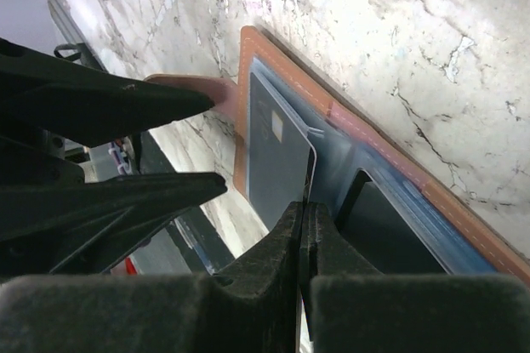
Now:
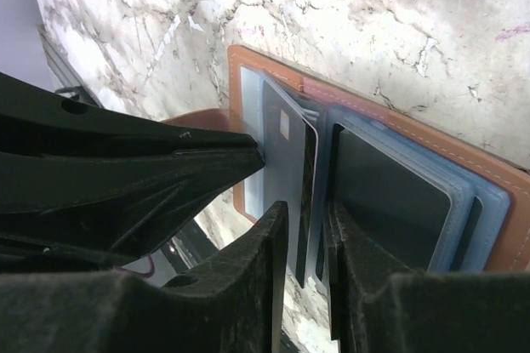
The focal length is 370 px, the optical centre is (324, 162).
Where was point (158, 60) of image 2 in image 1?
[159, 26]
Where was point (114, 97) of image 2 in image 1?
[115, 59]
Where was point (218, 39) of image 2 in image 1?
[221, 10]
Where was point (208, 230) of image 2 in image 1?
[206, 209]
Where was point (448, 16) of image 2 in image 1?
[492, 13]
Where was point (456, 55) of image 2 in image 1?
[495, 62]
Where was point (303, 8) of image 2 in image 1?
out of view
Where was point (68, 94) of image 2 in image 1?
[71, 51]
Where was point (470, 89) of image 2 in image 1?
[508, 105]
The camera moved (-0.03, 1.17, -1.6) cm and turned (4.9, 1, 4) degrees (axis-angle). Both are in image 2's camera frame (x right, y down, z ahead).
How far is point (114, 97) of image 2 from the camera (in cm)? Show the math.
Match in image 1: (115, 59)
Lens distortion: small
With the camera's turn undone = (115, 59) rotated by (-4.9, -1, -4) degrees = (105, 106)
Shift in x = 105 - 114 = -9 px, too small to triangulate
Depth ≈ 39.4 cm
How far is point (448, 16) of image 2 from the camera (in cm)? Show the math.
Match in image 1: (492, 13)
Lens distortion: small
With the camera's turn undone = (492, 13) rotated by (-4.9, -1, -4) degrees = (470, 39)
Shift in y = 39 - 16 = 23 px
Pixels from centre = 39 - 162 = -123 px
Depth = (focal length × move down - pixels from centre × move ahead) / shift = (370 × 1.17 - (-123) × (-1.6)) / 23 = (432.9 - 196.8) / 23 = 236.1 / 23 = 10.3 cm
